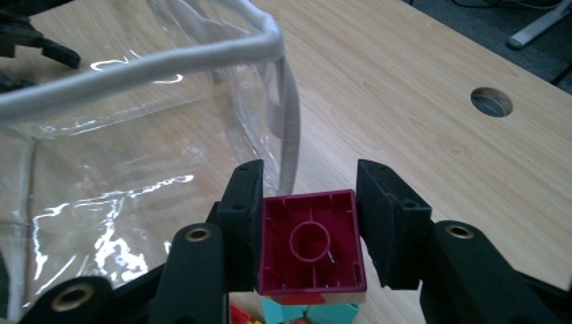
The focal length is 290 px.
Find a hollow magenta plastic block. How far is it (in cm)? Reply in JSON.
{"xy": [312, 273], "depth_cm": 9.1}
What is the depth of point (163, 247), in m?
0.268
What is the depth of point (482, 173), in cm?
30.8
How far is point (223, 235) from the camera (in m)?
0.071
